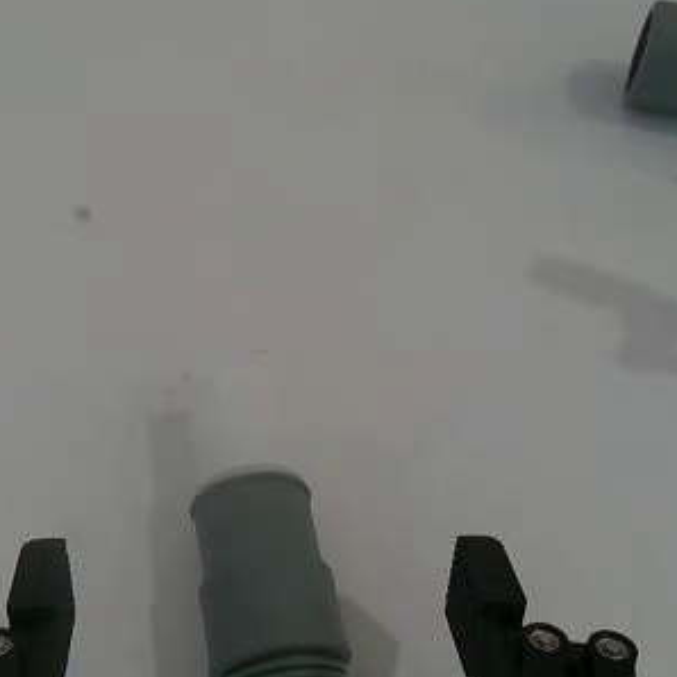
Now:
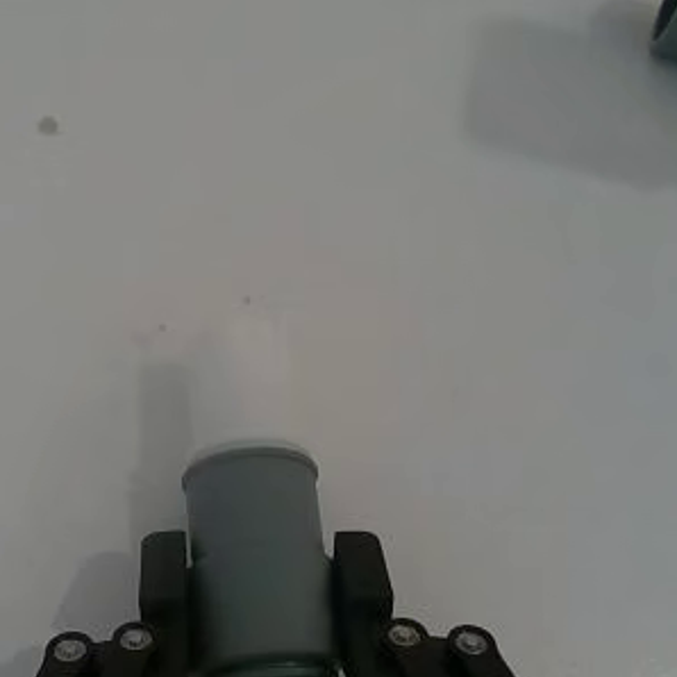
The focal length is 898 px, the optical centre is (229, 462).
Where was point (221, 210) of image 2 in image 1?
[233, 276]
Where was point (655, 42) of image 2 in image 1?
[627, 95]
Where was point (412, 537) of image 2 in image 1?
[417, 554]
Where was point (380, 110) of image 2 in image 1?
[374, 178]
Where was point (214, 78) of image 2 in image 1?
[223, 163]
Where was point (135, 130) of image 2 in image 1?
[154, 214]
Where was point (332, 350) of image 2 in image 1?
[338, 392]
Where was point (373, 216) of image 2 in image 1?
[371, 272]
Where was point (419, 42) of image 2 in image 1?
[407, 115]
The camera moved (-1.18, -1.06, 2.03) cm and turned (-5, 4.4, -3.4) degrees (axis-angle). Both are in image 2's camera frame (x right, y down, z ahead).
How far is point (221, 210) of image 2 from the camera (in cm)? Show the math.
In image 1: (233, 276)
Lens distortion: small
Corrected for the turn = (233, 276) rotated by (5, -4.4, 3.4) degrees = (177, 191)
Parallax in x = 177 − 221 = -44 px
Pixels from centre = 177 − 229 = -52 px
Depth = (focal length × move right − pixels from centre × move ahead) ÷ parallax = (898 × (-1.18) − (-52) × 2.03) ÷ (-44) = (-1059.64 − (-105.56)) ÷ (-44) = -954.08 ÷ (-44) = 21.7 cm
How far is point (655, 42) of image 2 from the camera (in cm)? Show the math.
In image 1: (627, 95)
Lens distortion: small
Corrected for the turn = (627, 95) rotated by (5, -4.4, 3.4) degrees = (584, 36)
Parallax in x = 584 − 655 = -71 px
Pixels from centre = 584 − 229 = 355 px
Depth = (focal length × move right − pixels from centre × move ahead) ÷ parallax = (898 × (-1.18) − 355 × 2.03) ÷ (-71) = (-1059.64 − 720.65) ÷ (-71) = -1780.29 ÷ (-71) = 25.1 cm
